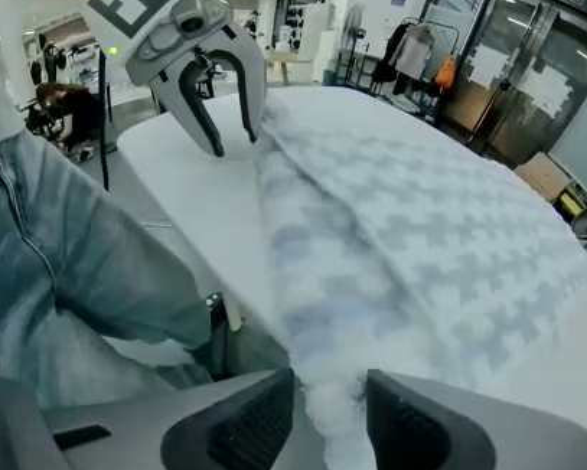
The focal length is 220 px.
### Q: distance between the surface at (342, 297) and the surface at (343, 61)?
Estimated: 4.674 m.

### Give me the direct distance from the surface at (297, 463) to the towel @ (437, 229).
Straight line: 0.817 m.

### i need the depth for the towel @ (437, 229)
That's 0.180 m.

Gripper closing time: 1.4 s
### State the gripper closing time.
The gripper closing time is 1.4 s.

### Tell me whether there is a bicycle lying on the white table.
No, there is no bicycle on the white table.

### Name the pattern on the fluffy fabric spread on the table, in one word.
Houndstooth

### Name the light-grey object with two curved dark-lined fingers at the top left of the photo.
It is a robot gripper.

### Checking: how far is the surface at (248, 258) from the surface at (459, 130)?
Roughly 3.888 m.

